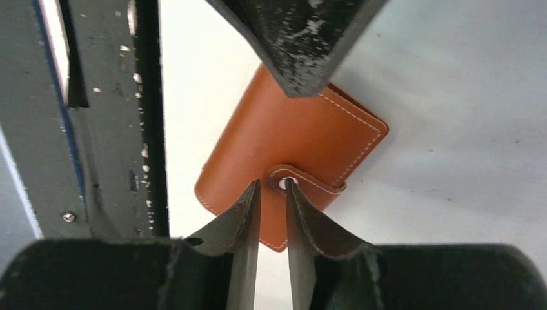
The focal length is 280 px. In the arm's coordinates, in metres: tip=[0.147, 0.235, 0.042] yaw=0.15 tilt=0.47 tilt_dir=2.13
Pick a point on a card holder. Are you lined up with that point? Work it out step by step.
Card holder: pixel (304, 139)
Going straight down, the gripper lands at: (273, 184)
Gap right in the picture ≈ 0.015 m
Gap up in the picture ≈ 0.027 m
Picture right, in the arm's axes = (cos(yaw), sin(yaw)) = (cos(0.15), sin(0.15)) = (0.989, 0.149)
Picture up, in the arm's axes = (-sin(yaw), cos(yaw)) = (-0.149, 0.989)
Move = gap right × picture right + gap up × picture up = 0.015 × (0.989, 0.149) + 0.027 × (-0.149, 0.989) = (0.011, 0.029) m
Target = tip + move = (0.147, 0.235) + (0.011, 0.029) = (0.158, 0.264) m
Length of the move = √(0.011² + 0.029²) = 0.031 m
Lined up (within 0.02 m)? 0.031 ≥ 0.02, so no
